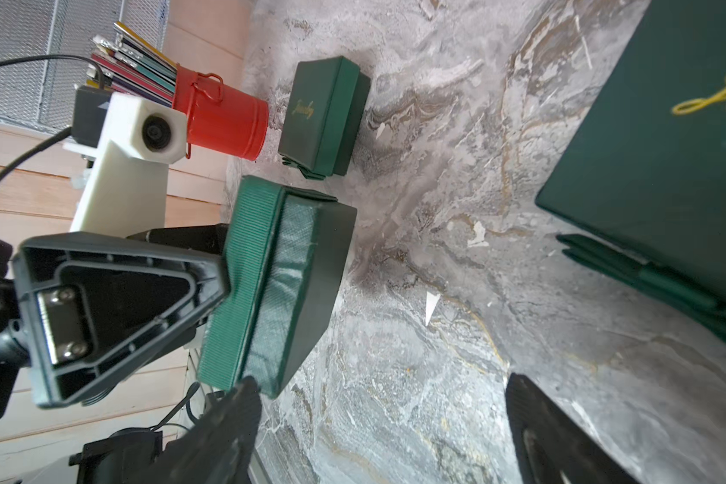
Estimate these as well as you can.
Operator question: is the green box at <330, 89> to the gripper's left in this view? (Y/N)
=> Y
In the left-right direction, how far is the small white scrap at <433, 298> from the fingers, in meters? Answer in a sentence.
=> The off-center distance of the small white scrap at <433, 298> from the gripper centerline is 0.027 m right.
Tell me whether the hand should shift up or down, as the wrist camera sees it, to point at the green box at <330, 89>. Answer in a sentence.
=> Judging by the wrist camera, the tool tip reaches alignment with the green box at <330, 89> by moving up.
how far forward along the tool axis is the green box at <330, 89> relative to the finger tips
In meters, please. Answer in a sentence.
=> Along where the gripper points, the separation between its tips and the green box at <330, 89> is 0.181 m.
how much further forward from fingertips to the small white scrap at <433, 298>
In meters, please. Answer in a sentence.
=> Moving straight along its axis, the tool tip reaches the level of the small white scrap at <433, 298> after 0.076 m.
